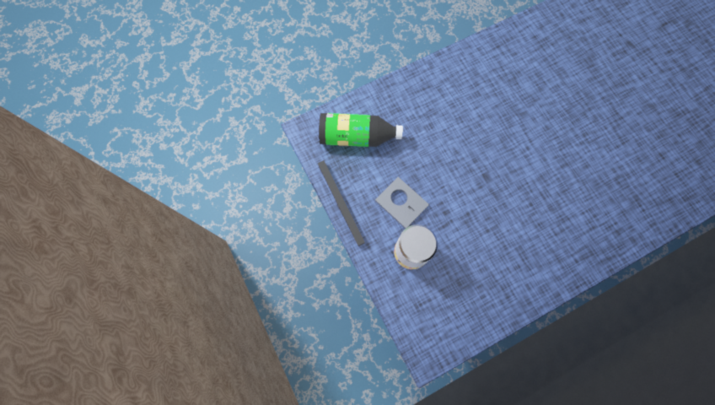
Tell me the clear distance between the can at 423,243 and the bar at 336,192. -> 6.5 cm
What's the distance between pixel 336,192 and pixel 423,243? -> 23.2 cm
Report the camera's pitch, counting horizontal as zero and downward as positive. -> 74°
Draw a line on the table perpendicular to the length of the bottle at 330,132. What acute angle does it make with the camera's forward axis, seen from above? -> 3°
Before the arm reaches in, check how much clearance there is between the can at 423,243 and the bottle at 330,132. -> 20.7 cm
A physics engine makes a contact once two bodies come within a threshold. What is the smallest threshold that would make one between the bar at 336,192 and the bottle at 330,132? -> 3.6 cm
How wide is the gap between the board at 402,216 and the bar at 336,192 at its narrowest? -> 6.3 cm
